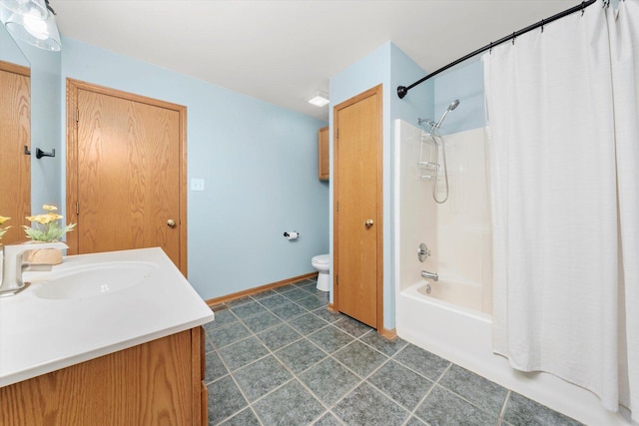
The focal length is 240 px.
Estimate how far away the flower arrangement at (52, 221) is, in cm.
113.1
